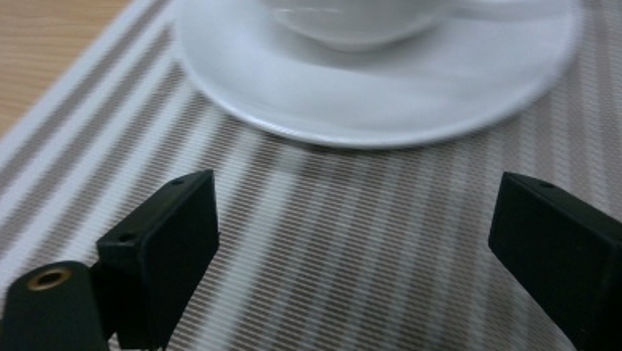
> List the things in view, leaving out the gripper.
Cup, saucer, striped placemat, wooden table
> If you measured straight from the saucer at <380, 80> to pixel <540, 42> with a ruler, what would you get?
74 mm
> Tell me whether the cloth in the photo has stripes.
Yes, the cloth has stripes.
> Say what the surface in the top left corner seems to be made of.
Wood
